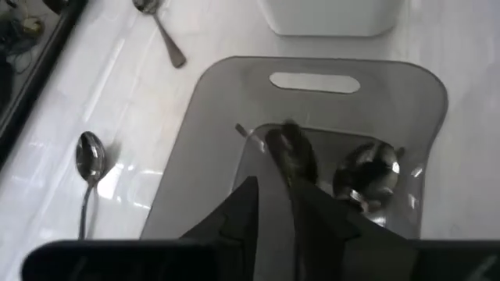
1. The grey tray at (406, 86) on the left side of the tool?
no
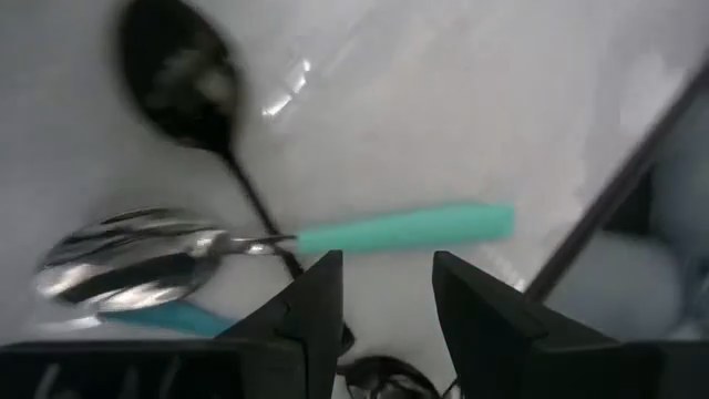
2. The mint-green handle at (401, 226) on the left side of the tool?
no
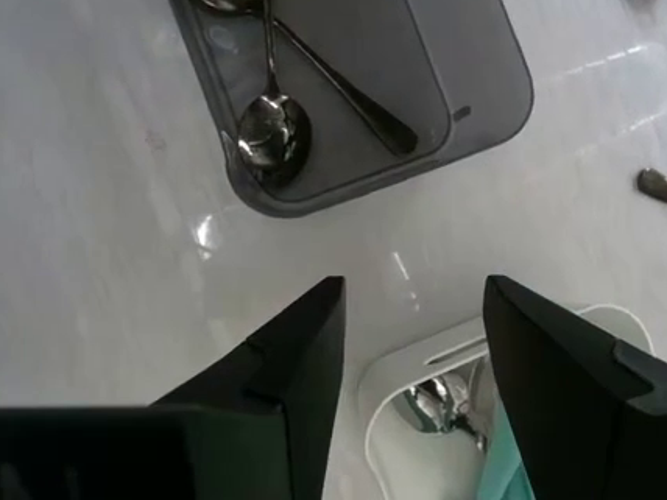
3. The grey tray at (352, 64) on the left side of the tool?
yes
